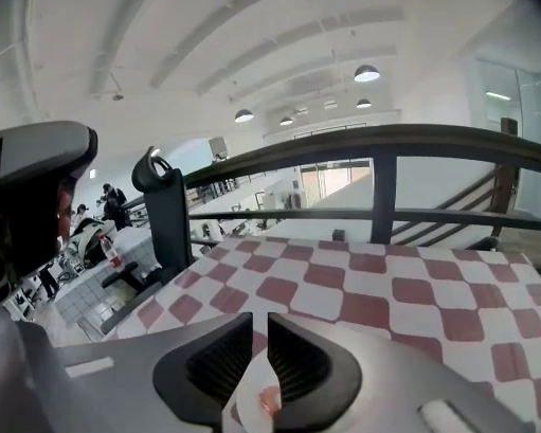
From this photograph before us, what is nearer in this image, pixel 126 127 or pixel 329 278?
pixel 329 278

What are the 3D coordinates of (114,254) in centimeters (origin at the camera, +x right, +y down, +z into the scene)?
(-83.8, 18.8, 62.7)

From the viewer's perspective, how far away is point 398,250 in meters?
0.324

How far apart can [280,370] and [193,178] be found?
0.755 m

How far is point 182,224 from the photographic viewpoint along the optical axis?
543 mm

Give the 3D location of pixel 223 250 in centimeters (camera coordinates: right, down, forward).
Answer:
(-15.8, 11.4, 52.0)

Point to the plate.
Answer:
[248, 415]

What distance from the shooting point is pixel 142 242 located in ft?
2.651

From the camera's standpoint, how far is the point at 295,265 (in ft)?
1.234

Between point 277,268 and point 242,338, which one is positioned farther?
point 277,268

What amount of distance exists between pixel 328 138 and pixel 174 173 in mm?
519

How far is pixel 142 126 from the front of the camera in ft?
10.137

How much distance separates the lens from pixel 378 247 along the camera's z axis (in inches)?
13.96

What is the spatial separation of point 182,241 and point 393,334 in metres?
0.659

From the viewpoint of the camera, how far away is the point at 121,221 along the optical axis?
5.504 feet

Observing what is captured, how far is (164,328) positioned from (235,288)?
185mm

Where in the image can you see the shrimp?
(268,401)

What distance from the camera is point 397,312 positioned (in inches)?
7.70

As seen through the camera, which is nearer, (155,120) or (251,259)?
(251,259)
